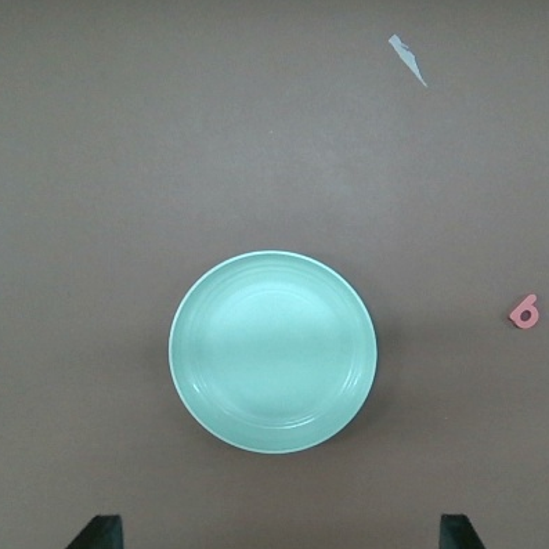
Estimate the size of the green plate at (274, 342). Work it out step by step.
Real size ≈ 19.7 cm
Opposite edges: (169, 352), (375, 352)
Size in the image = 375 − 169 = 206 px
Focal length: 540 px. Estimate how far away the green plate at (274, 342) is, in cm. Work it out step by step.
Depth = focal length × real size / size in the image = 540 × 19.7 / 206 = 51.6 cm
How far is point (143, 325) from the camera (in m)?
0.533
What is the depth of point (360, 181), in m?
0.512
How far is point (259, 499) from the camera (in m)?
0.561
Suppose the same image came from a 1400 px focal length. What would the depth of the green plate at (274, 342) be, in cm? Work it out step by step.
Depth = focal length × real size / size in the image = 1400 × 19.7 / 206 = 133.9 cm
